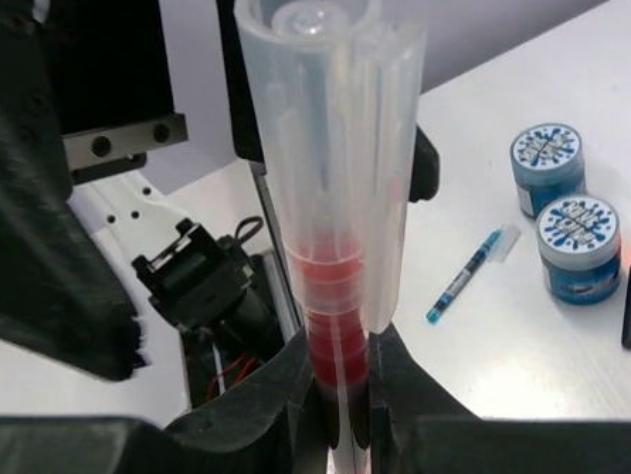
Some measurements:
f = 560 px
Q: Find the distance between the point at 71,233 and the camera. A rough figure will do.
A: 0.08 m
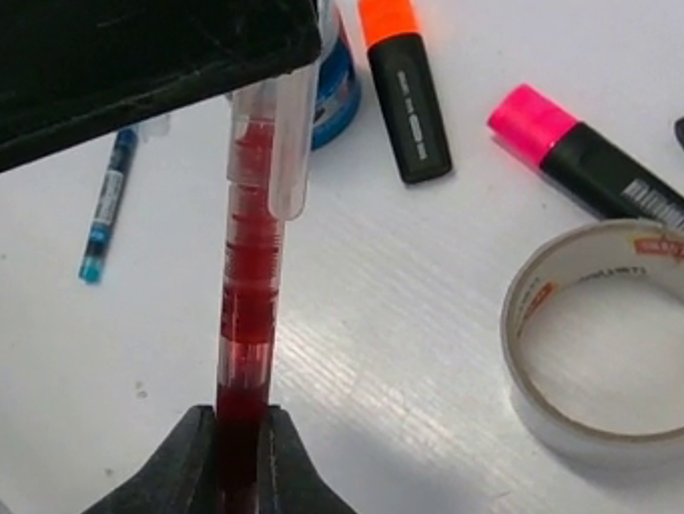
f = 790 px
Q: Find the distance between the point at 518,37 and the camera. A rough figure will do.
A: 0.40 m
